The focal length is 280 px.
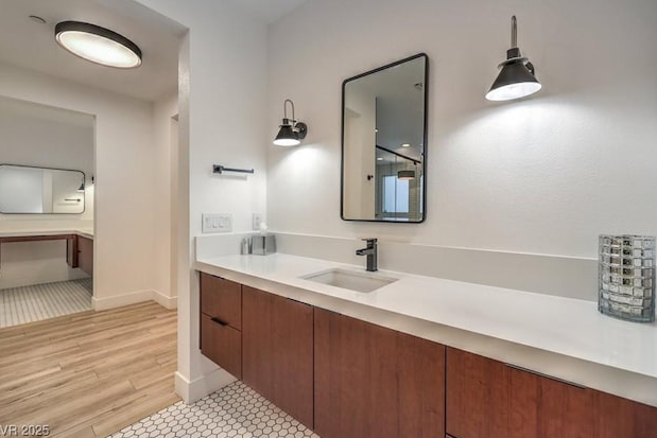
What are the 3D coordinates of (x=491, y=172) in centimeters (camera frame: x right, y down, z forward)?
(72, -21, 125)

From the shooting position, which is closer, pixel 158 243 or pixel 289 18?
pixel 289 18

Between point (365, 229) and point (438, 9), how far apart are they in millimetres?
1184

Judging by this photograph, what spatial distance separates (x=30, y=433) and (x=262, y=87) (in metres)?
2.47

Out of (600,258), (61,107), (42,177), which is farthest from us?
(42,177)

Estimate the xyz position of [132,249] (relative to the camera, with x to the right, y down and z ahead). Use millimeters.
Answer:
(-2448, 383, 3535)

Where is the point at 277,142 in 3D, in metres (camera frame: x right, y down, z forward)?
(-0.33, -0.50, 1.84)

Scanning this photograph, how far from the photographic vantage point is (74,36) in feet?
6.67

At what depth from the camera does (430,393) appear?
2.77 feet

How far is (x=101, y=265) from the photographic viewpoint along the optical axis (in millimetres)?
3310

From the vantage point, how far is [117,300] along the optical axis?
341 centimetres

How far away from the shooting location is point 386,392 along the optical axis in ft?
3.07

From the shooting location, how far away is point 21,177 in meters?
4.20

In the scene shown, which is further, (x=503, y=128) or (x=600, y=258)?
(x=503, y=128)

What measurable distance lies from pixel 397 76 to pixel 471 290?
3.74 feet

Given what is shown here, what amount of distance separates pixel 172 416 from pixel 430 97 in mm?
2260

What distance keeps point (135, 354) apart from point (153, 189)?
213cm

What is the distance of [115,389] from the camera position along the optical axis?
6.11 feet

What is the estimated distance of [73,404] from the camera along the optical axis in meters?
1.72

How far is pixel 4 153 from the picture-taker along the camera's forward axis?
4.04 m

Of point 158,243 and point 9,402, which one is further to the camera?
point 158,243

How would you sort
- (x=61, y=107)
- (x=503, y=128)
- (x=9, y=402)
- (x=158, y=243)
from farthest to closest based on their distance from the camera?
(x=158, y=243)
(x=61, y=107)
(x=9, y=402)
(x=503, y=128)

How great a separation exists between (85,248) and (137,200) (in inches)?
46.9
